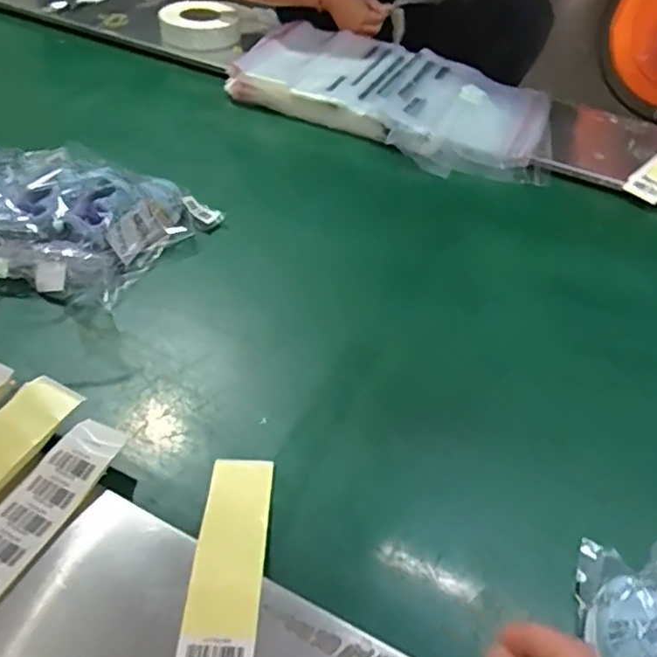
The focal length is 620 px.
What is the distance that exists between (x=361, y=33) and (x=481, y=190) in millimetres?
493

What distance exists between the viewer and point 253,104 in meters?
1.045

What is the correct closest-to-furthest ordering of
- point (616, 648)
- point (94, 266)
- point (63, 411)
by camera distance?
point (616, 648) → point (63, 411) → point (94, 266)

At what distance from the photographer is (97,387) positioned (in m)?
0.604

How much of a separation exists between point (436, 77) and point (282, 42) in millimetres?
287

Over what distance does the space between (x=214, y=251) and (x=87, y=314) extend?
17.3cm

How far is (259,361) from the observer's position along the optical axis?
25.42 inches

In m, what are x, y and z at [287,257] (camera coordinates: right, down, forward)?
(-0.051, -0.090, 0.779)

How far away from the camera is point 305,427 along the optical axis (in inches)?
23.08

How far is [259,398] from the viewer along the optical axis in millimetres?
611

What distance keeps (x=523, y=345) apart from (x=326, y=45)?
2.353 ft

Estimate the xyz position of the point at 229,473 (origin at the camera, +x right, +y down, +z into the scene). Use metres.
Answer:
(-0.086, 0.125, 0.539)

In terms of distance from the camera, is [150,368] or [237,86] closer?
[150,368]

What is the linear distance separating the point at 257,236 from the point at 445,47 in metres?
0.657

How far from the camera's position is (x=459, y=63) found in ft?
3.719

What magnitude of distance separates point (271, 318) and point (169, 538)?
0.246 metres

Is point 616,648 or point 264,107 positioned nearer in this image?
point 616,648

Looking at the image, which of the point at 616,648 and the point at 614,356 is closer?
the point at 616,648

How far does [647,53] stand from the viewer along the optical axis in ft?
3.531

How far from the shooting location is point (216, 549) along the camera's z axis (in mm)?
471

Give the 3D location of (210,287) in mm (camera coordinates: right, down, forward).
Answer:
(-139, -49, 723)

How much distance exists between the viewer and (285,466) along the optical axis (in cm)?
55.7

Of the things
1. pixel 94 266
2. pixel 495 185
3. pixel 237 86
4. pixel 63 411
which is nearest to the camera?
pixel 63 411
